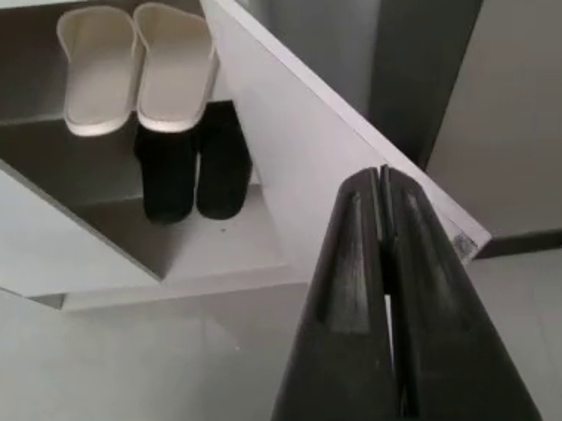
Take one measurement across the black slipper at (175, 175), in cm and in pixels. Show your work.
Actual size ≈ 8.2 cm
Edges: (142, 175), (194, 175)
Apparent size = 194 − 142 = 52 px
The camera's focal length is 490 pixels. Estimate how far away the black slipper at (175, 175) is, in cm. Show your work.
Distance from the camera = focal length × actual size / apparent size = 490 × 8.2 / 52 = 77.3 cm
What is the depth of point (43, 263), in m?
0.81
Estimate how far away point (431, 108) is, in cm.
55.7
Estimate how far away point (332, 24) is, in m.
0.84
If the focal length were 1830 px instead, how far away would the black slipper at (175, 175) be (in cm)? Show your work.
Distance from the camera = focal length × actual size / apparent size = 1830 × 8.2 / 52 = 288.6 cm
